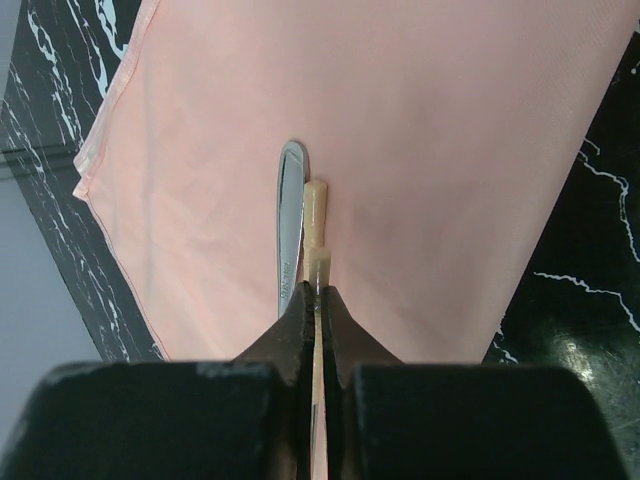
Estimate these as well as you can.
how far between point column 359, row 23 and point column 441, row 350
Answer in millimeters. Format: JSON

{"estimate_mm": 114}

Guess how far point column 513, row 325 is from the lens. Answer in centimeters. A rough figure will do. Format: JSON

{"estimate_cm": 13}

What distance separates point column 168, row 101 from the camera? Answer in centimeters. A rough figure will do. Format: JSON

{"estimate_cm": 21}

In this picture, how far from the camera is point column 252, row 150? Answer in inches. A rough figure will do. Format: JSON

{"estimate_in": 7}

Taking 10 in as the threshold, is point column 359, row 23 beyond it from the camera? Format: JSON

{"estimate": false}

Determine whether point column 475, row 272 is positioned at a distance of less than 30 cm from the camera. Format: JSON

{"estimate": true}

